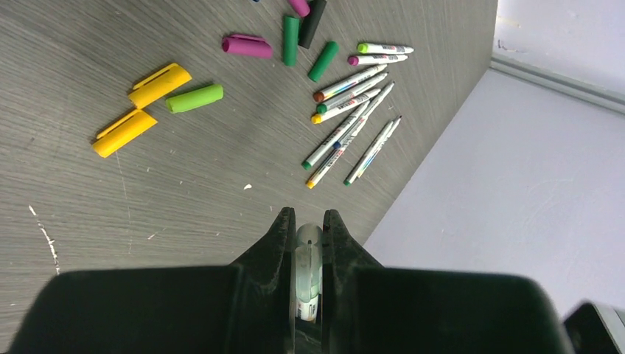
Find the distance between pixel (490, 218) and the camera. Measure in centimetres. 70.7 centimetres.
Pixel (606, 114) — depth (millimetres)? 665 millimetres.
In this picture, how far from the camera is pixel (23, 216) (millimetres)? 201 millimetres.
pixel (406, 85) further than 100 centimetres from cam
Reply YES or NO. NO.
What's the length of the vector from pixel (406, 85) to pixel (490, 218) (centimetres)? 40.4 centimetres.
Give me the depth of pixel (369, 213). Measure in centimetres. 69.5 centimetres.
